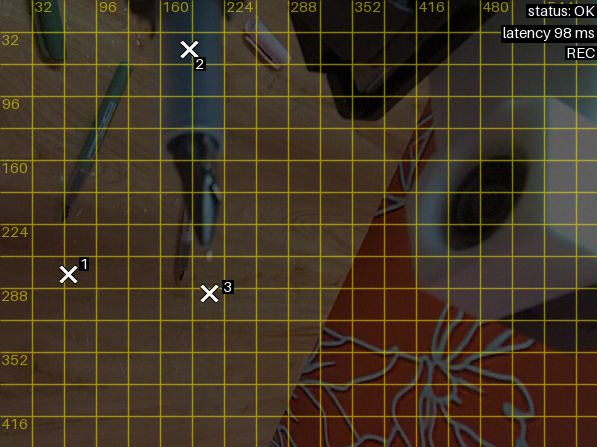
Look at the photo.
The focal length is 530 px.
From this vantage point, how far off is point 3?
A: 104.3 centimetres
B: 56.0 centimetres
B
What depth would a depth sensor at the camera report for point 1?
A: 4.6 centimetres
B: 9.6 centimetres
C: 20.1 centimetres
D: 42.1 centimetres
D
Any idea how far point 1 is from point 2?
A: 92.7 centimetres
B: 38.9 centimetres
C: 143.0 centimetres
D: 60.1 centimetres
B
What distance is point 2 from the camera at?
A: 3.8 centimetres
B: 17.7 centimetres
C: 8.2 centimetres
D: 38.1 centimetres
C
